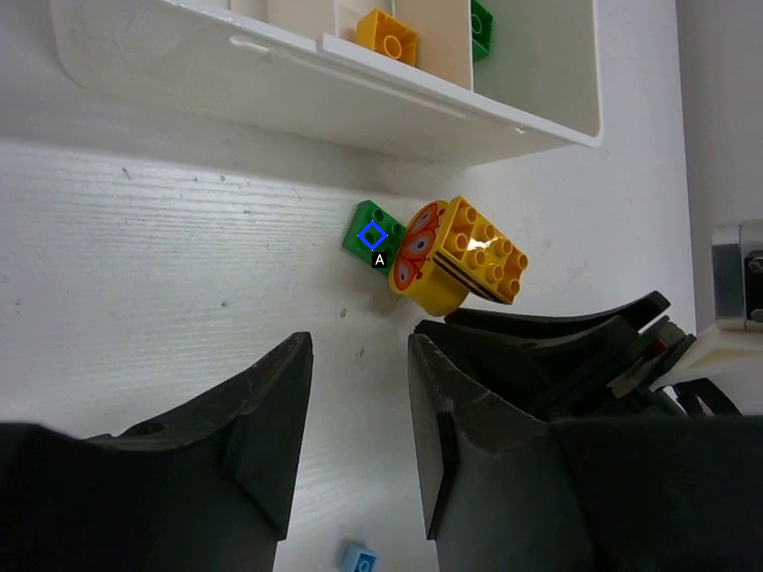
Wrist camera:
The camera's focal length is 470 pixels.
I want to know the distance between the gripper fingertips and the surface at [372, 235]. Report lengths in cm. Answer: 13.3
